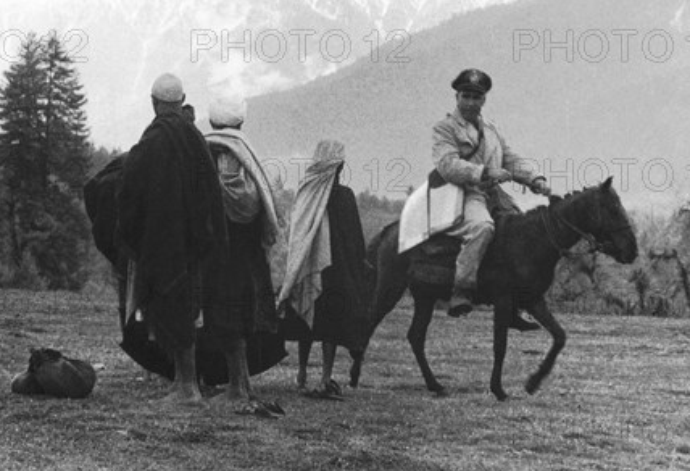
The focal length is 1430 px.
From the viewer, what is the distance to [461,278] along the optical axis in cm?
1315

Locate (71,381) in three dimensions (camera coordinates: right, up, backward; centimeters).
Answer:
(-234, -125, -1226)

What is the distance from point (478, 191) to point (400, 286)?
153 centimetres

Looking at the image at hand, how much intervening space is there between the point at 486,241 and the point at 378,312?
1678mm

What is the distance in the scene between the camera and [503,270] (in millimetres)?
13210

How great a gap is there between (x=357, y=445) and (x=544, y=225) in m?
3.00

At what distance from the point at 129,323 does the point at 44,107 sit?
45282 millimetres

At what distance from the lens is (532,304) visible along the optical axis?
1337 cm

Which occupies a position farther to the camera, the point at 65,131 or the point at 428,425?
the point at 65,131

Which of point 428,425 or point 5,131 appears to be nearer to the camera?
point 428,425

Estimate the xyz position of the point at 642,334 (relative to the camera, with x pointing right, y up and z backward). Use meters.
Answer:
(5.68, -1.89, -27.26)

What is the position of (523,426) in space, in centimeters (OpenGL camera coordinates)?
(163, -175, -1305)

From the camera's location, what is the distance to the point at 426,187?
13.6 metres

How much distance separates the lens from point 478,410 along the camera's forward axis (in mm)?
13405

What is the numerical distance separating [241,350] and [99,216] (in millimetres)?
1656

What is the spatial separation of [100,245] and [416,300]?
10.9 ft

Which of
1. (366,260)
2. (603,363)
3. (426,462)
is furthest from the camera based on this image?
(603,363)

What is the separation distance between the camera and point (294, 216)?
43.8 ft

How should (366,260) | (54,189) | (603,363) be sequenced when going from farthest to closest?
1. (54,189)
2. (603,363)
3. (366,260)

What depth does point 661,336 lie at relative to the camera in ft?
88.9

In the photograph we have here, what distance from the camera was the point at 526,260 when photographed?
13.2 meters

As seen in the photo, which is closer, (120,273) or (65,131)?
(120,273)

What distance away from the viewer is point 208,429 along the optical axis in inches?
442
